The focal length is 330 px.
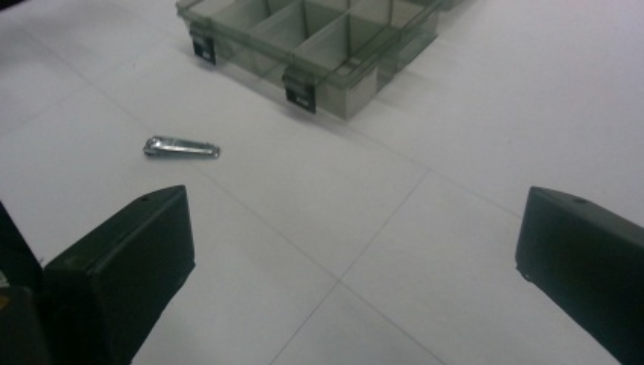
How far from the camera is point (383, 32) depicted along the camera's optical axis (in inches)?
9.53

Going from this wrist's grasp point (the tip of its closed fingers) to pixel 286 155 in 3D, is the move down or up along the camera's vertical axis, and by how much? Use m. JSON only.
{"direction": "up", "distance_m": 0.025}

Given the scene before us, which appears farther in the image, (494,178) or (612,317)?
(494,178)

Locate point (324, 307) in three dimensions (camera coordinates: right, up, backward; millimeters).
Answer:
(2, -66, -173)

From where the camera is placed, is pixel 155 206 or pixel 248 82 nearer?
pixel 155 206

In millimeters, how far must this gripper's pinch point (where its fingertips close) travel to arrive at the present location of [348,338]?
87

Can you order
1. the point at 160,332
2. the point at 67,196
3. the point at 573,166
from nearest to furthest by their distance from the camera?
the point at 160,332
the point at 573,166
the point at 67,196

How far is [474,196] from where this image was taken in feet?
0.66

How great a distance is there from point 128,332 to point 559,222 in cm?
9.6

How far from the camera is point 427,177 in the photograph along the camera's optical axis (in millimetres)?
212

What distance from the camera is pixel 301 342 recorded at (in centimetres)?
16.4

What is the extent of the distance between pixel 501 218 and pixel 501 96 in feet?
0.34

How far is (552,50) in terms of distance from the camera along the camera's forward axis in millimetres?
268

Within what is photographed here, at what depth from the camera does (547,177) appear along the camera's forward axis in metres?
0.20

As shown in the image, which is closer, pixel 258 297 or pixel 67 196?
pixel 258 297

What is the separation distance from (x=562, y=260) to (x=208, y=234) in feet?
0.59

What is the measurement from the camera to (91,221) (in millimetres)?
220

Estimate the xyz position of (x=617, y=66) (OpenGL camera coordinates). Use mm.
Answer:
(225, 88, -249)

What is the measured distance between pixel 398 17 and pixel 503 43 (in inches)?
3.67

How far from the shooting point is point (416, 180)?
0.21m

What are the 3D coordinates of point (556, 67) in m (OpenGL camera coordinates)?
(0.184, 0.089, -0.256)

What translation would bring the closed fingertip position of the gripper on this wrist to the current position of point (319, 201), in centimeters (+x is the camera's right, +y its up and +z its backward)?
(-1.0, -0.6, -9.8)

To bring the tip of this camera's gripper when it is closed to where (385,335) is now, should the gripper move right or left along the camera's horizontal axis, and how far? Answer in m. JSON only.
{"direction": "right", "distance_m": 0.023}

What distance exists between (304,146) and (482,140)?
122mm

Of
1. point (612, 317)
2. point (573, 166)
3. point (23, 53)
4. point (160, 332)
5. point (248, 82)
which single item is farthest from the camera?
point (23, 53)

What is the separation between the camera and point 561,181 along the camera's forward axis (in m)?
0.20

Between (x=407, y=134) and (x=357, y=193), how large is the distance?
6.1 cm
